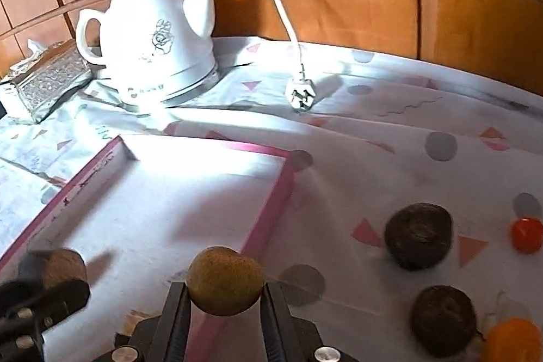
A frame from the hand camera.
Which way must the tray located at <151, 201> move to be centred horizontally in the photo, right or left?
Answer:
right
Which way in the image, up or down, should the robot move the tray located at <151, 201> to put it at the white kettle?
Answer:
up
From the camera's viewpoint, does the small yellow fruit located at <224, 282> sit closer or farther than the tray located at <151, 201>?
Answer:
closer
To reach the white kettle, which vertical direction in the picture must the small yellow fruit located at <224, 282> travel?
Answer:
up
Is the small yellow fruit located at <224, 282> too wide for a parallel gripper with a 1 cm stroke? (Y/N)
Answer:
Y
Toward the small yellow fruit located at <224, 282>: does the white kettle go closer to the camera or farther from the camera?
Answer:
closer
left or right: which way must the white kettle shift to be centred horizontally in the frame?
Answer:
right
